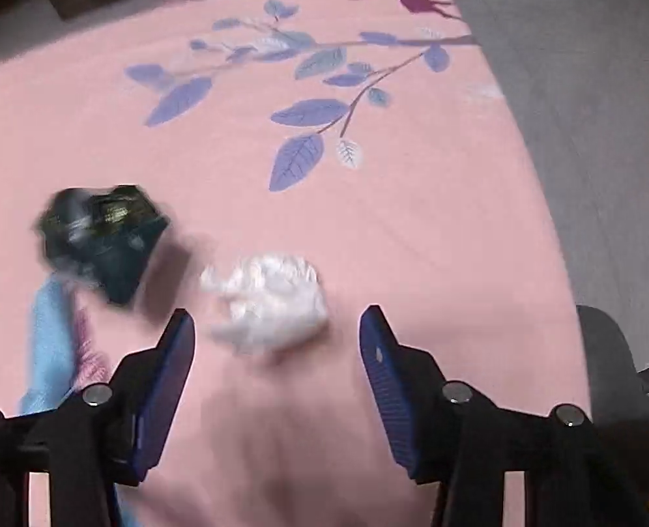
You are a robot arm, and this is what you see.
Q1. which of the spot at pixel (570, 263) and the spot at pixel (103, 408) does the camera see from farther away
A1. the spot at pixel (570, 263)

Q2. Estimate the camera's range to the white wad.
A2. 6.0 inches

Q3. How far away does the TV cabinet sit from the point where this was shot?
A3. not in this picture

